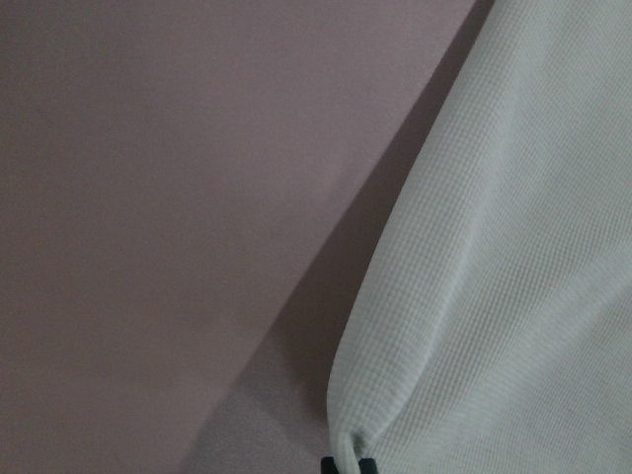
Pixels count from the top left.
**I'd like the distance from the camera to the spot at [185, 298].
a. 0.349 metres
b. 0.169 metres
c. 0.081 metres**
b

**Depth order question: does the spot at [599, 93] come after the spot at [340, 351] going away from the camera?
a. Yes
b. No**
a

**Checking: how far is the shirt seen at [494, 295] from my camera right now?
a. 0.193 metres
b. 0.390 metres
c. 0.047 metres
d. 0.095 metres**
a

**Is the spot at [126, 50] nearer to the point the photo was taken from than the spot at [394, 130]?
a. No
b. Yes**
b

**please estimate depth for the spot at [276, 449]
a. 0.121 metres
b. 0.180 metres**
b

